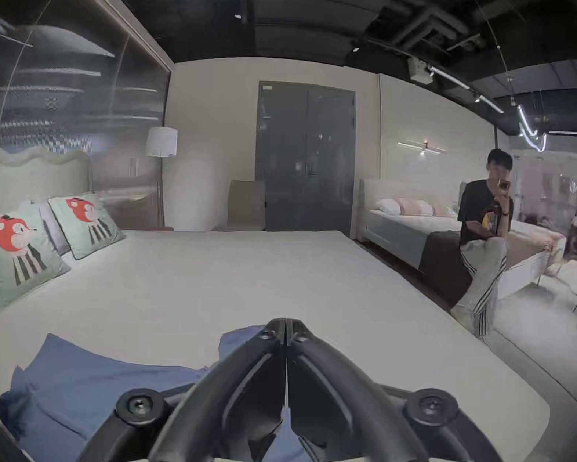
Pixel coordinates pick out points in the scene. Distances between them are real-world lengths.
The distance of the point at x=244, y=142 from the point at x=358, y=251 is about 2.3 m.
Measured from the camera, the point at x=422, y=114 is 2.8 m away.
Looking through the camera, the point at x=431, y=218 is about 2.3 m away.
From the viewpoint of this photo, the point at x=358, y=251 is 1.0 m away.
